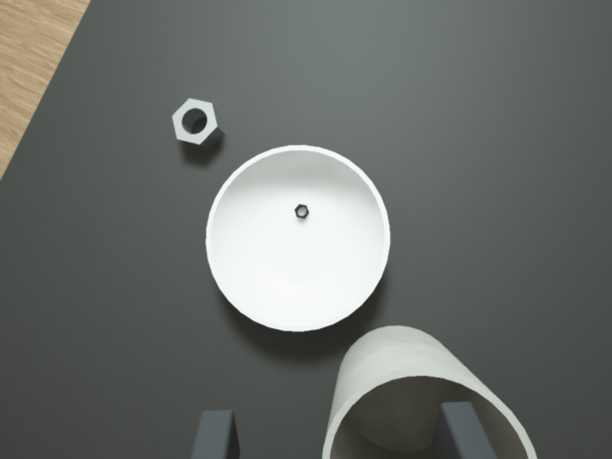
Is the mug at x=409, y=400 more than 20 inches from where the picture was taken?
No.

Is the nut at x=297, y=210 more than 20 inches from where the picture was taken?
No.

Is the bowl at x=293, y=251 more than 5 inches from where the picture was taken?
Yes.

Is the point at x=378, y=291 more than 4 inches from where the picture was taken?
Yes.

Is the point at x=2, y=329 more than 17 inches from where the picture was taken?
No.

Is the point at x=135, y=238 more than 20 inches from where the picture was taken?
No.

